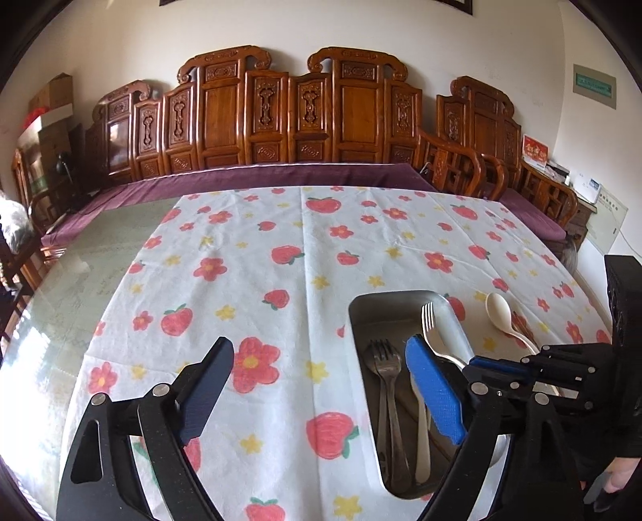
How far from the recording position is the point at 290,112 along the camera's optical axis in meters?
1.030

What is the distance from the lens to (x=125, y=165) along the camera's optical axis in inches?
40.80

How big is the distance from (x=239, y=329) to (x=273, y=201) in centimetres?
35.2

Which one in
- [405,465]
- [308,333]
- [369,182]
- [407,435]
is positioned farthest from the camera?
[369,182]

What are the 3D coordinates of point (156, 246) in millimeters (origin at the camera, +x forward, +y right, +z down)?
(413, -327, -52)

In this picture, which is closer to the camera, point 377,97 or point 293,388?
point 293,388

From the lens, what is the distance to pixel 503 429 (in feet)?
0.170

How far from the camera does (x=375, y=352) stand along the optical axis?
0.261 meters

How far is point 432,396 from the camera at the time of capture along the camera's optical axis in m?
0.078

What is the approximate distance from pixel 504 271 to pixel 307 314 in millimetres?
395

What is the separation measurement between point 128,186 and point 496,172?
180.2 cm

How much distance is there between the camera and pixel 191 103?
0.945 m

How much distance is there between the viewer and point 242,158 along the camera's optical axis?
1.126 metres

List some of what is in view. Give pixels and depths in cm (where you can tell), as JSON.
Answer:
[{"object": "flowery tablecloth", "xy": [249, 280], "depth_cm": 35.4}, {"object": "green sign", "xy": [594, 86]}, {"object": "red card", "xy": [535, 152]}]

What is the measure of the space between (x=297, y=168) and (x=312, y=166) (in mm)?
81

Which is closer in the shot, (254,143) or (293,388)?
(293,388)

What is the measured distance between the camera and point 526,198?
113.3 cm

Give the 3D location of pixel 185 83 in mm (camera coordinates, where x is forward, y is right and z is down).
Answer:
(874, -719, -1014)
